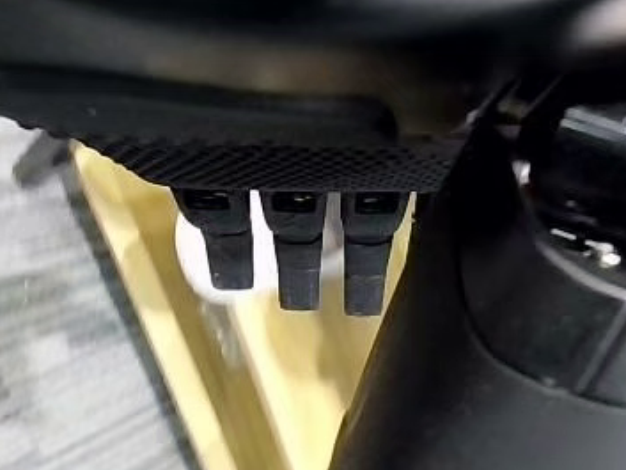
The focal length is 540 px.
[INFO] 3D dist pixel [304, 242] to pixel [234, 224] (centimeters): 2.4
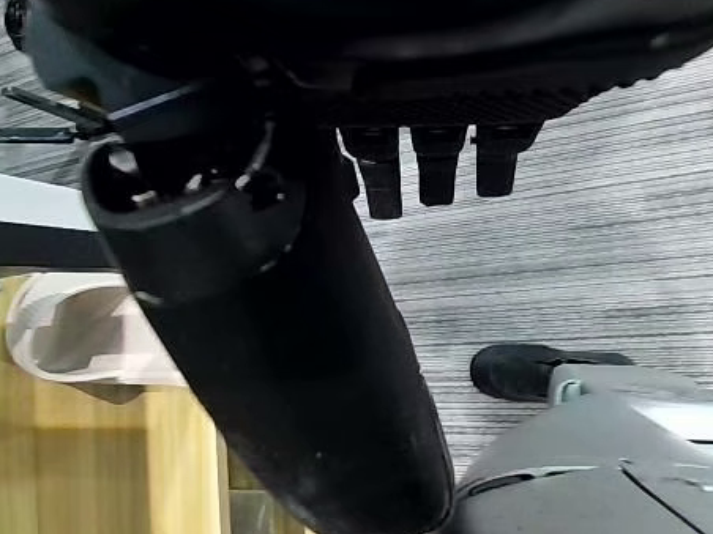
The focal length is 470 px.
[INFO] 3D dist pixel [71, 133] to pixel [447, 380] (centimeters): 72.9
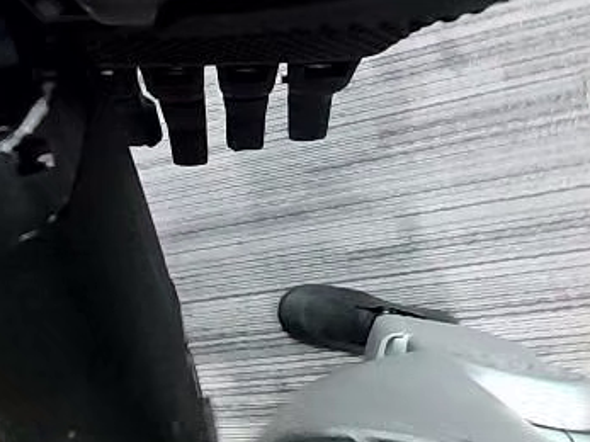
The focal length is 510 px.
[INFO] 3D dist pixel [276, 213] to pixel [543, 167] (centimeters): 27.2
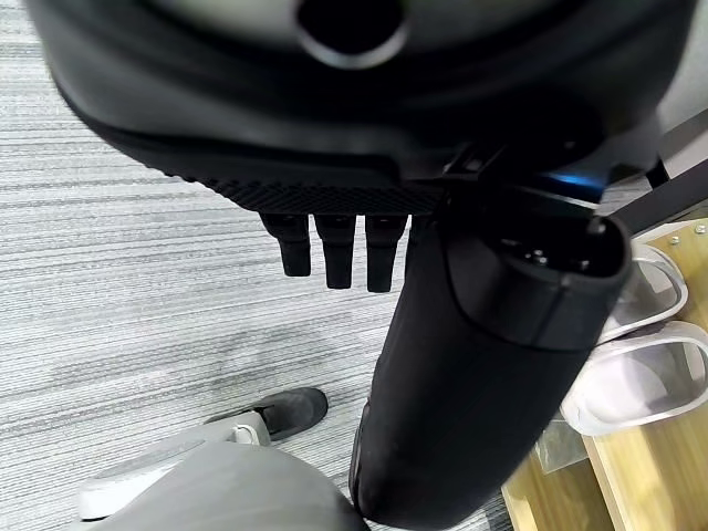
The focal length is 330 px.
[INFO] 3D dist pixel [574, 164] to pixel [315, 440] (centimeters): 55.3
